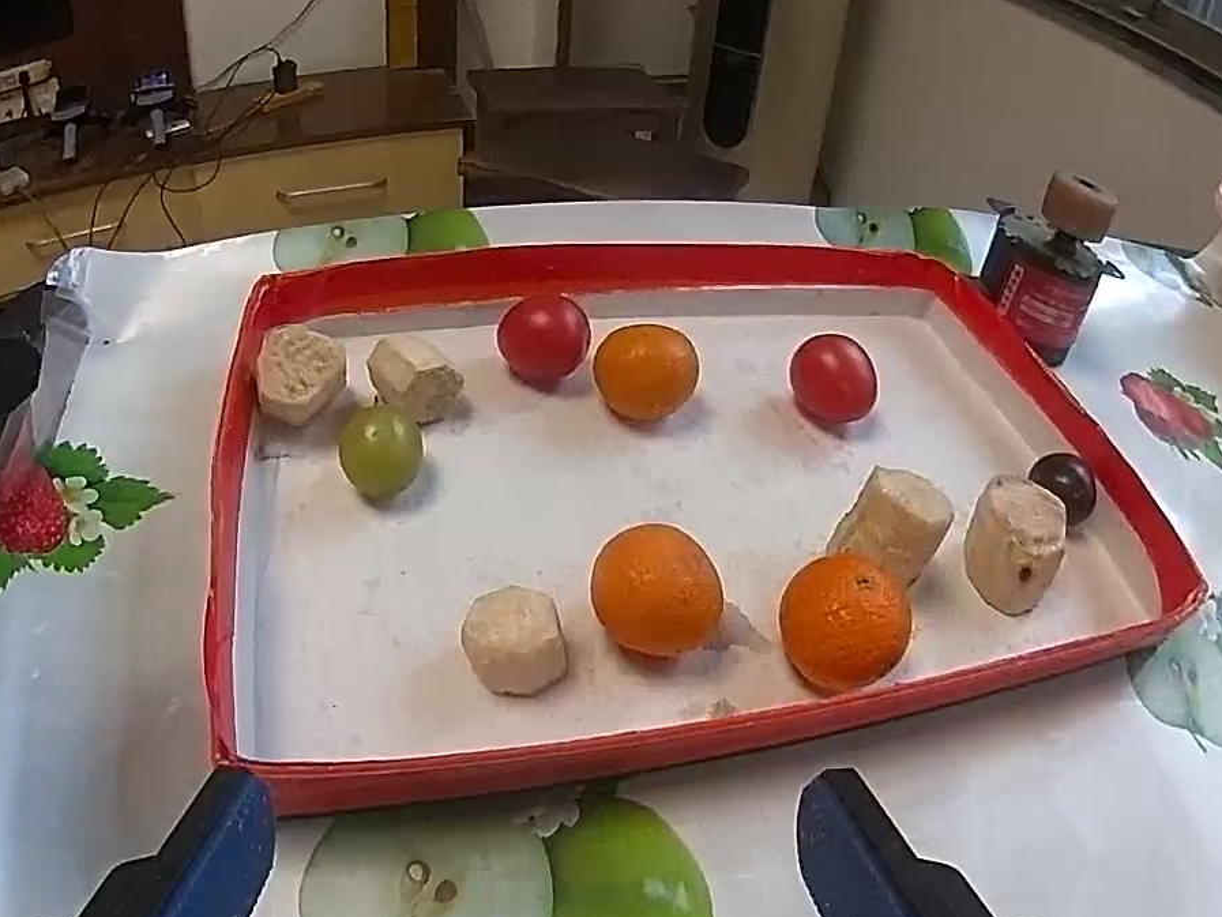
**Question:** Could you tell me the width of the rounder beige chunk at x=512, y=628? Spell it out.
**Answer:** twenty-four millimetres

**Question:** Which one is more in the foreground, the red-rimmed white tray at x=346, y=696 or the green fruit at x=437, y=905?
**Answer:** the green fruit

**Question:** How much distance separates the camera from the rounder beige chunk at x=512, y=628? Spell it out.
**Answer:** two hundred three millimetres

